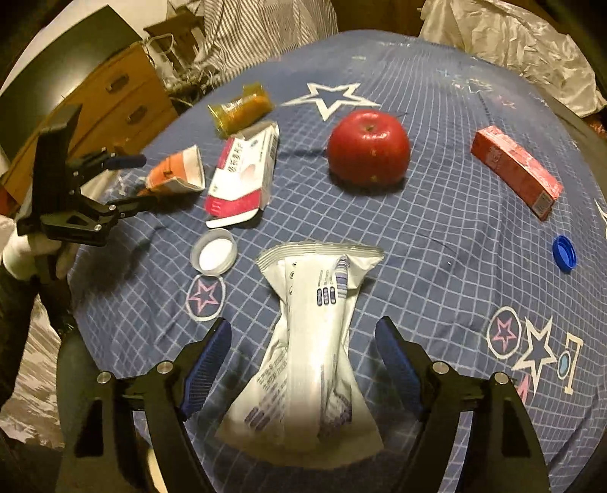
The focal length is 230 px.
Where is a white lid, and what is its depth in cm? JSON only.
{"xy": [214, 256], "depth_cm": 19.8}
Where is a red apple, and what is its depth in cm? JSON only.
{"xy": [368, 148], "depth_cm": 18.3}
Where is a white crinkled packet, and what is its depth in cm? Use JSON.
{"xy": [311, 341], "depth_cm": 12.1}
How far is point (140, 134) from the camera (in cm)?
70.6
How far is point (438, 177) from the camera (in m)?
0.213
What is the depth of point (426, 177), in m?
0.215
